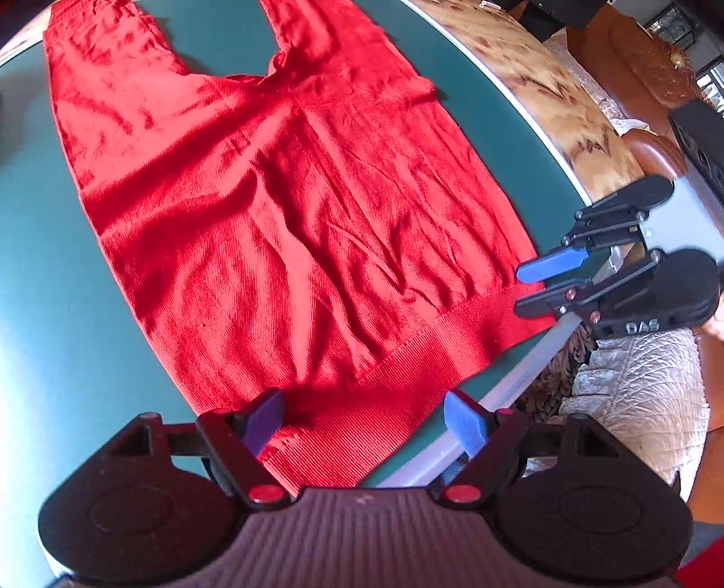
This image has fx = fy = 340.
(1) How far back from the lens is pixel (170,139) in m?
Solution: 0.17
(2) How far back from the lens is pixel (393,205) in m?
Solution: 0.22
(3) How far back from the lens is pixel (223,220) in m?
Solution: 0.18
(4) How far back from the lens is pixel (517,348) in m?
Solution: 0.23
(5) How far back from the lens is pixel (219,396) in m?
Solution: 0.15
